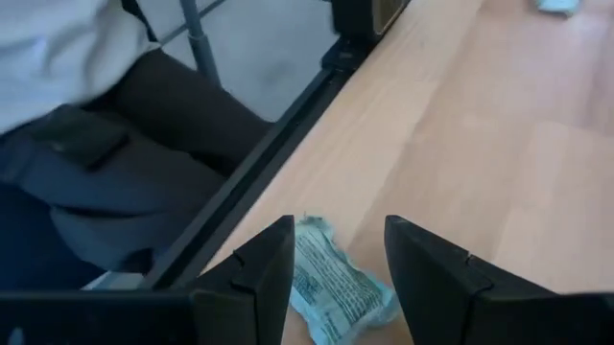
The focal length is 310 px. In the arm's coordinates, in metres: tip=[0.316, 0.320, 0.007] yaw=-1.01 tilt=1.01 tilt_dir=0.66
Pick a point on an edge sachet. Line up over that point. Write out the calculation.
Edge sachet: pixel (338, 284)
Spot straight below the gripper: (342, 243)
Offset right in the image ≈ -0.002 m
Offset up in the image ≈ -0.016 m
Image right, in the arm's axes = (cos(yaw), sin(yaw)) = (cos(-1.01), sin(-1.01)) = (0.532, -0.847)
Image up, in the arm's axes = (-sin(yaw), cos(yaw)) = (0.847, 0.532)
Move = offset right × image right + offset up × image up = -0.002 × (0.532, -0.847) + (-0.016) × (0.847, 0.532) = (-0.015, -0.007) m
New position = tip + move = (0.316, 0.320) + (-0.015, -0.007) = (0.301, 0.313) m
Distance to move = √((-0.015)² + (-0.007)²) = 0.017 m
Lined up already (within 0.02 m)? 0.017 < 0.02, so yes
